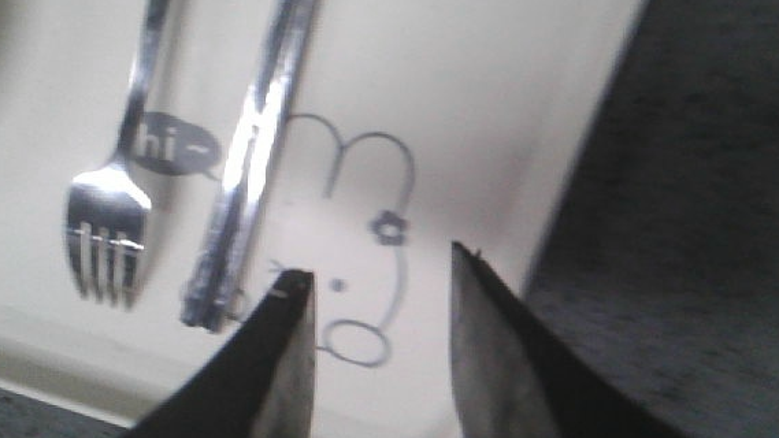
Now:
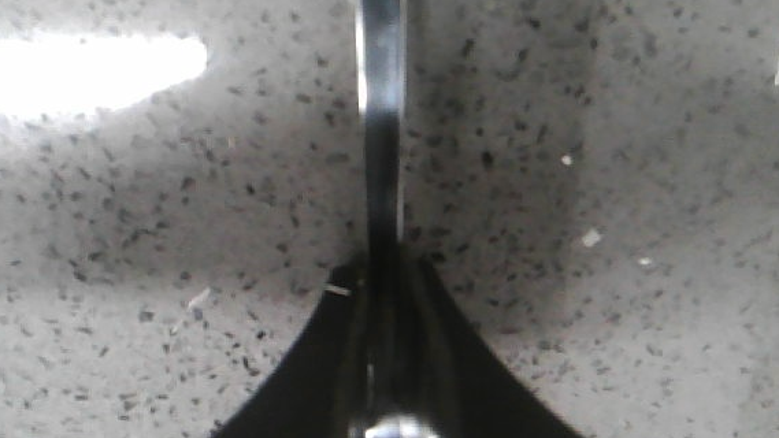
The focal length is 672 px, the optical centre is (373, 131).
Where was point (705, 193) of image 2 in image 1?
out of view
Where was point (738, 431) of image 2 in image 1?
out of view
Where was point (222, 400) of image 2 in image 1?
out of view
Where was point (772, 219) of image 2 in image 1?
out of view
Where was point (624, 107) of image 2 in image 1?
out of view
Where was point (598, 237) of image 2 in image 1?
out of view
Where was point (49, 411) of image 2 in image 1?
out of view
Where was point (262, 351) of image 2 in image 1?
out of view
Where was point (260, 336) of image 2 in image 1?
out of view
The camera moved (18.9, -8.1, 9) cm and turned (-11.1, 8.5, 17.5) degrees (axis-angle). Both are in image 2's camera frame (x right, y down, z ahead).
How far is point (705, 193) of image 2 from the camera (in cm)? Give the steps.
Same point in image 1: out of view, so can't triangulate
Depth ≈ 12.7 cm
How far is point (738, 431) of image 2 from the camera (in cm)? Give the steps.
Same point in image 1: out of view, so can't triangulate
Depth ≈ 14.9 cm
